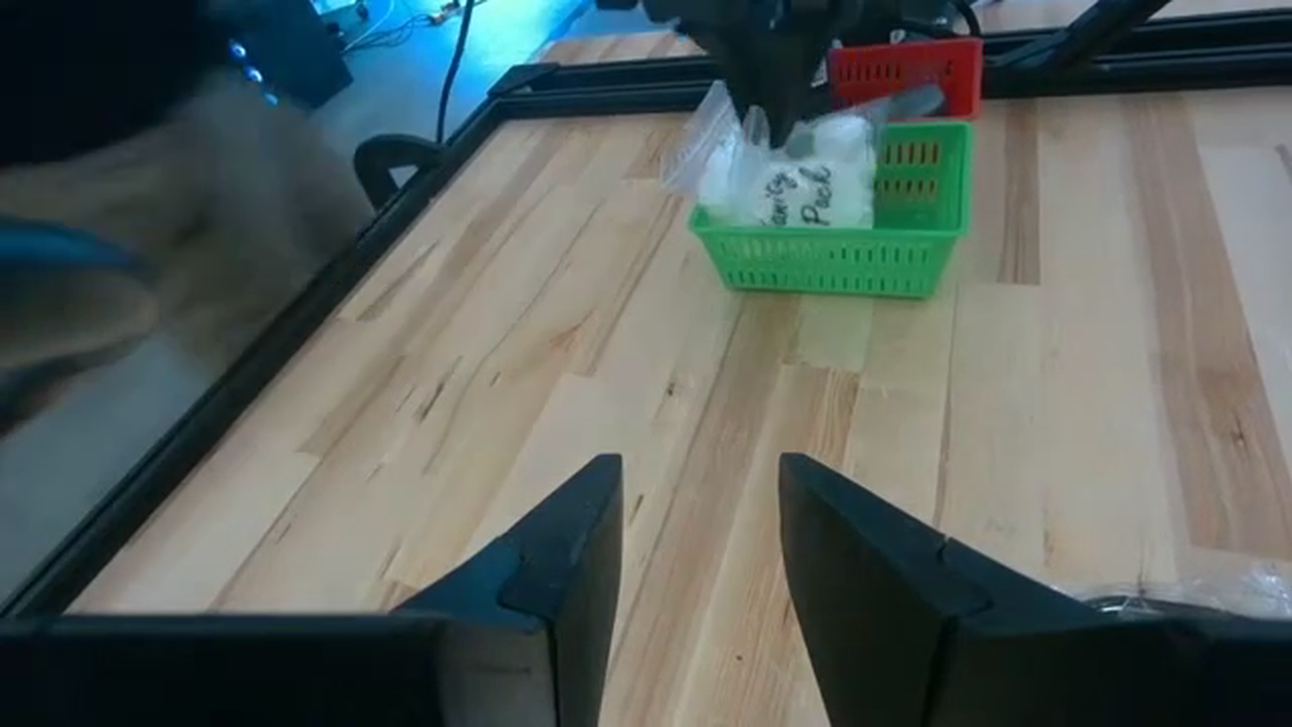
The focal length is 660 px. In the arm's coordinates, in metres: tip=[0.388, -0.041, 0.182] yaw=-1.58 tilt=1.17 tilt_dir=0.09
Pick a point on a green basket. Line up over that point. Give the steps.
Green basket: at (885, 261)
Going straight down, the gripper lands: below the picture
Error right in the picture ≈ 0.090 m
Error up in the picture ≈ 0.239 m
Picture right, in the arm's axes = (cos(yaw), sin(yaw)) = (cos(-1.58), sin(-1.58)) = (-0.009, -1.000)
Picture up, in the arm's axes = (-sin(yaw), cos(yaw)) = (1.000, -0.009)
Move = error right · picture right + error up · picture up = 0.090 · (-0.009, -1.000) + 0.239 · (1.000, -0.009) = (0.238, -0.092) m
Goal = tip + move = (0.388, -0.041) + (0.238, -0.092) = (0.626, -0.133) m
Distance to move = √(0.238² + (-0.092)²) = 0.255 m
Already lined up (within 0.02 m)? 0.255 ≥ 0.02, so no
